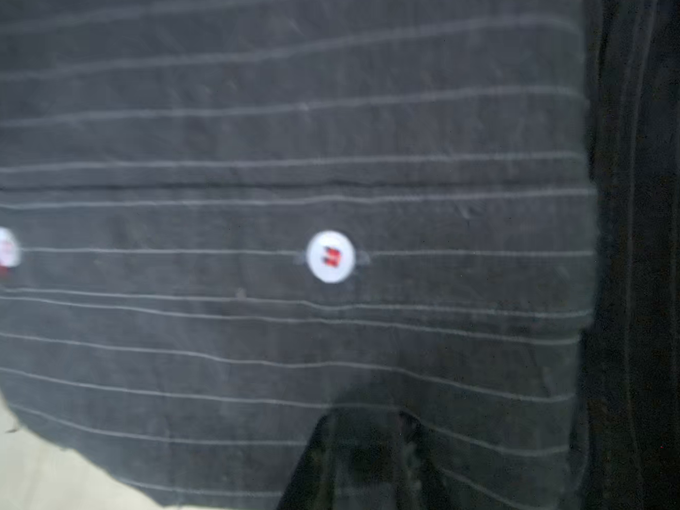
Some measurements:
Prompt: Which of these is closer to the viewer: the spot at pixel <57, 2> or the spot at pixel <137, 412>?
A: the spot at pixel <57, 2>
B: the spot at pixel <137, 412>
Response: A: the spot at pixel <57, 2>

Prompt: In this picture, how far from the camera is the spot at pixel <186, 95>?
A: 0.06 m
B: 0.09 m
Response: B: 0.09 m

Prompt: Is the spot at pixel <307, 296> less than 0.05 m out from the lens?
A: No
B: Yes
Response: A: No

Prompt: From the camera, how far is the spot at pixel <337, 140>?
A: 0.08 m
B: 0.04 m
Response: A: 0.08 m

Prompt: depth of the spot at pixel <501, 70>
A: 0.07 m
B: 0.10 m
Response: A: 0.07 m

